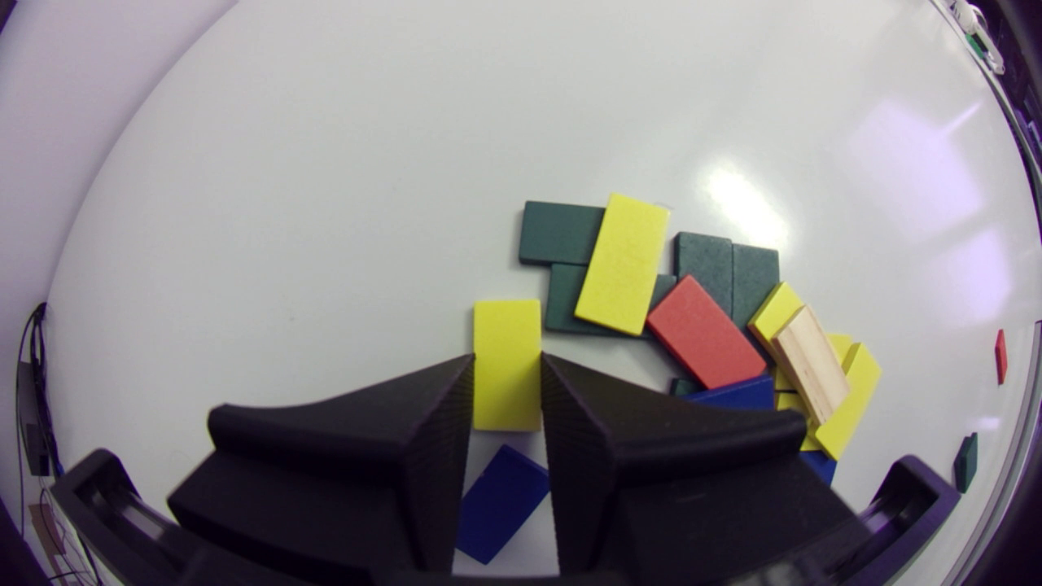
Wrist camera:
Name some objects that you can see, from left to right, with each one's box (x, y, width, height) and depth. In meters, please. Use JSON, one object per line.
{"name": "blue block", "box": [456, 445, 93, 119], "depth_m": 0.103}
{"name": "dark green block", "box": [519, 201, 85, 64], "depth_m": 0.120}
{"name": "dark green block", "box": [545, 264, 131, 74], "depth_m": 0.116}
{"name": "red block", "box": [647, 275, 119, 114], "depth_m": 0.103}
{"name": "dark green block", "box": [669, 378, 37, 19], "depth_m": 0.102}
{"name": "dark green block", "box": [674, 232, 59, 84], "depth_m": 0.110}
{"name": "blue block", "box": [681, 375, 93, 35], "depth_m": 0.087}
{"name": "dark green block", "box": [732, 244, 48, 121], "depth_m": 0.107}

